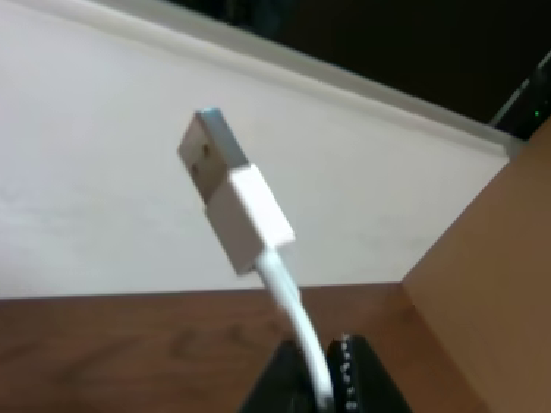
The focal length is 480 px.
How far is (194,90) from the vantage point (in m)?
0.481

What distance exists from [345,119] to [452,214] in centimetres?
43.4

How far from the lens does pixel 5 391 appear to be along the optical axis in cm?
51.2

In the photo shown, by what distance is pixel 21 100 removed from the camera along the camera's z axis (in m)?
0.422

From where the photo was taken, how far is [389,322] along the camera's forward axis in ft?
3.002

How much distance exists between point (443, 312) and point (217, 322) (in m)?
0.488

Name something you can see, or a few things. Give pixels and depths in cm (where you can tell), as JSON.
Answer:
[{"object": "white USB plug", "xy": [235, 196]}, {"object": "white wall", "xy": [27, 163], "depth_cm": 46.5}]

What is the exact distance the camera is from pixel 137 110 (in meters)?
0.472

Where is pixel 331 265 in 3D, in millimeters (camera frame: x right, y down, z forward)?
(104, 107, 857)

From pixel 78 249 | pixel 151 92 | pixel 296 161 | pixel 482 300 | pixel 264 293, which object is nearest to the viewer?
pixel 151 92

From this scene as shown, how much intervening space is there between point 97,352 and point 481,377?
680mm

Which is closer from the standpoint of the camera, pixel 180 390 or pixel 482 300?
pixel 180 390

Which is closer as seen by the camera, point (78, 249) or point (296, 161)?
point (78, 249)

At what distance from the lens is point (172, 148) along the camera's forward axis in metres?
0.521

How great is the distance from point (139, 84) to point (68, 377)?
333 mm

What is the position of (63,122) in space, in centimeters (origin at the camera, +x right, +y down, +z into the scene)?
(-19.1, -7.7, 45.1)

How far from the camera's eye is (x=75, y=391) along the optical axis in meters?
0.544

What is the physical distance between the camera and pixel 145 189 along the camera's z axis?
1.794 feet
